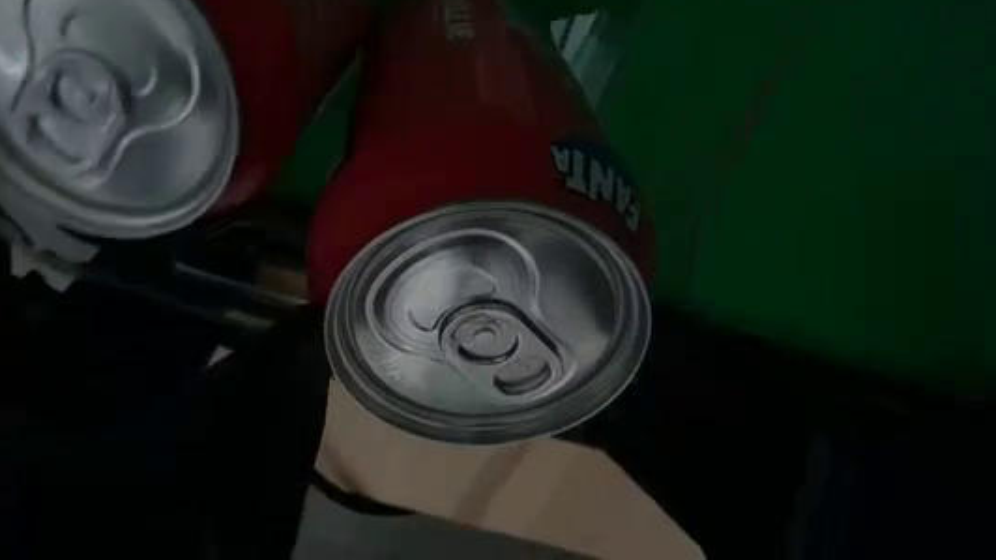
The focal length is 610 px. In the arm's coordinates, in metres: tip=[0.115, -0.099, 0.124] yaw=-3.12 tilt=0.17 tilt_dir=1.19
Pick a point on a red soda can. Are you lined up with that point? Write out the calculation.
Red soda can: pixel (480, 242)
Where the gripper would land: (476, 334)
Offset right in the image: about 0.000 m
Offset up in the image: about 0.024 m
Image right, in the arm's axes = (cos(yaw), sin(yaw)) = (cos(-3.12), sin(-3.12)) = (-1.000, -0.022)
Image up, in the arm's axes = (-sin(yaw), cos(yaw)) = (0.022, -1.000)
Move = offset right * image right + offset up * image up = 0.000 * (-1.000, -0.022) + 0.024 * (0.022, -1.000) = (0.001, -0.024) m
Goal = tip + move = (0.115, -0.099) + (0.001, -0.024) = (0.116, -0.123) m
Distance to move = sqrt(0.001^2 + (-0.024)^2) = 0.024 m
Lined up (within 0.02 m)? 0.024 >= 0.02, so no
